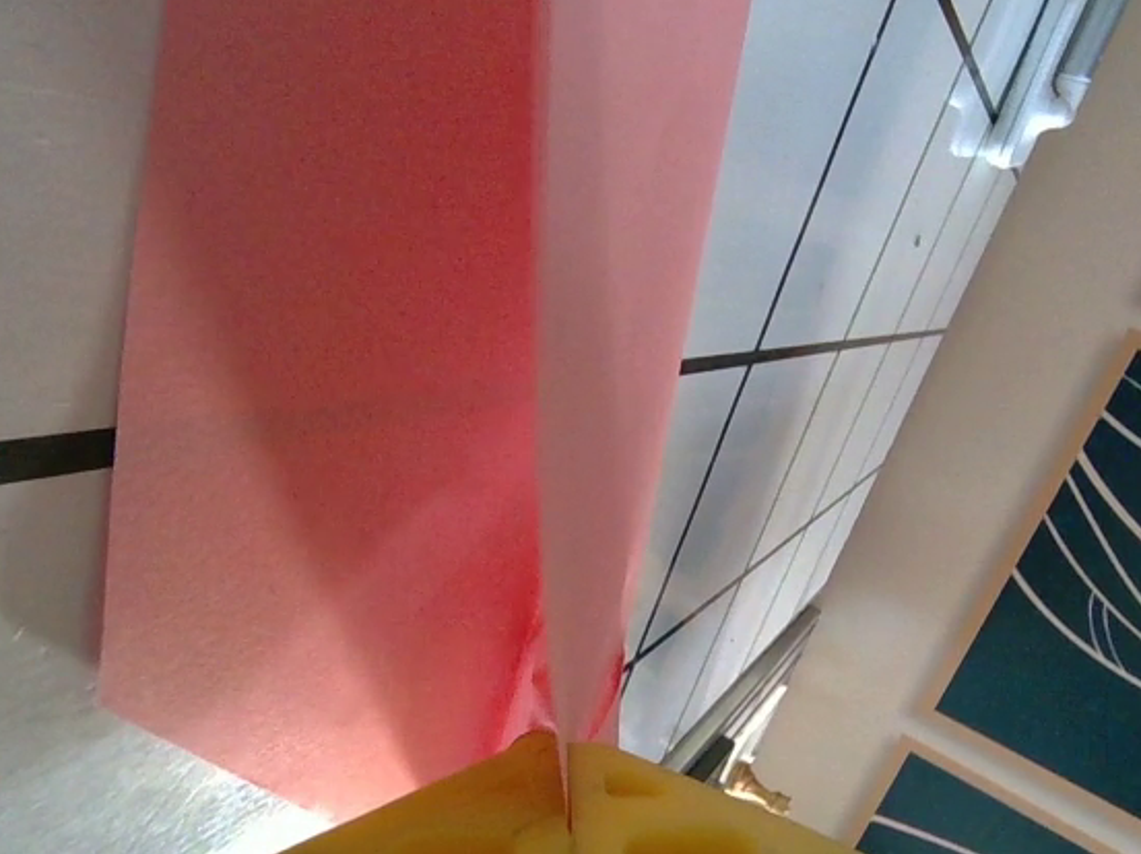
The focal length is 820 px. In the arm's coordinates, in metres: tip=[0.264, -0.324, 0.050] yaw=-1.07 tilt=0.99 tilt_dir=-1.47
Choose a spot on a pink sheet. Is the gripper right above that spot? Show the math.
Pink sheet: at (324, 617)
Going straight down, the gripper lands at: (326, 623)
Offset right in the image ≈ 0.000 m
Offset up in the image ≈ 0.001 m
Image right, in the arm's axes = (cos(yaw), sin(yaw)) = (cos(-1.07), sin(-1.07)) = (0.480, -0.877)
Image up, in the arm's axes = (-sin(yaw), cos(yaw)) = (0.877, 0.480)
Move = offset right * image right + offset up * image up = 0.000 * (0.480, -0.877) + 0.001 * (0.877, 0.480) = (0.001, 0.000) m
Target = tip + move = (0.264, -0.324) + (0.001, 0.000) = (0.265, -0.324) m
Distance to move = sqrt(0.001^2 + 0.000^2) = 0.001 m
Lined up (within 0.02 m)? 0.001 < 0.02, so yes
